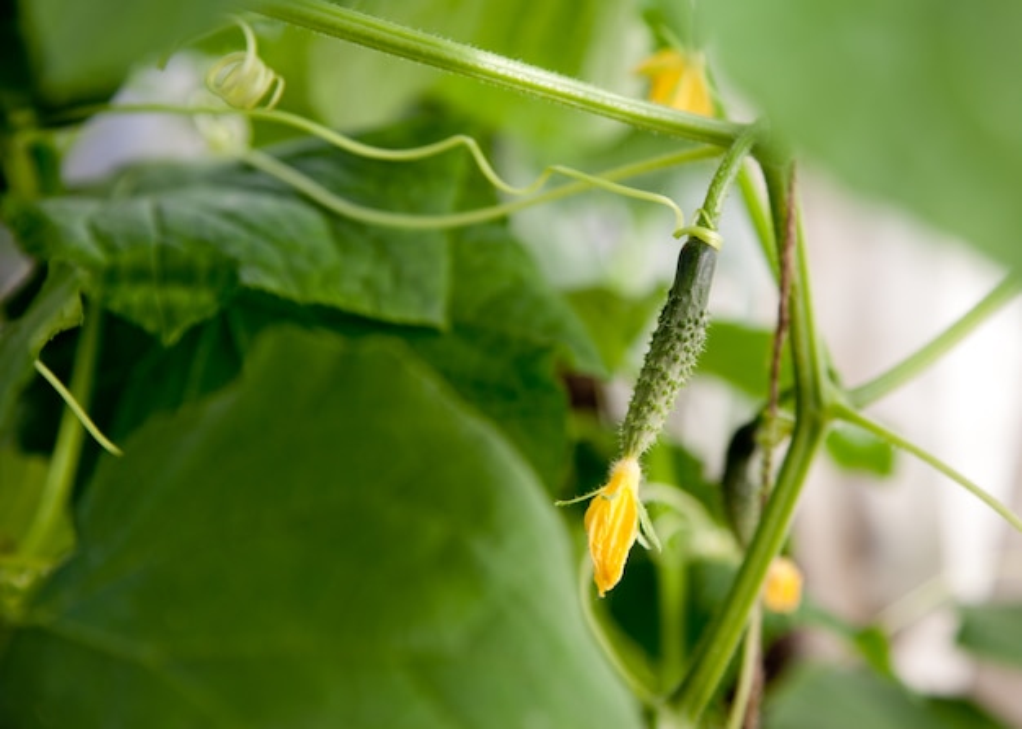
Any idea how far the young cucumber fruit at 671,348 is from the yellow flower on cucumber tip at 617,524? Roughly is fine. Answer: 4 cm
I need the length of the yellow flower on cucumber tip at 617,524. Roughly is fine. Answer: 3 cm
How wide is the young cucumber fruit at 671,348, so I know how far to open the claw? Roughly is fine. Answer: 1 cm
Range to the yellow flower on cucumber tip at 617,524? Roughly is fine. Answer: 34 cm
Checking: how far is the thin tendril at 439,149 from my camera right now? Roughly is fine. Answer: 44 cm
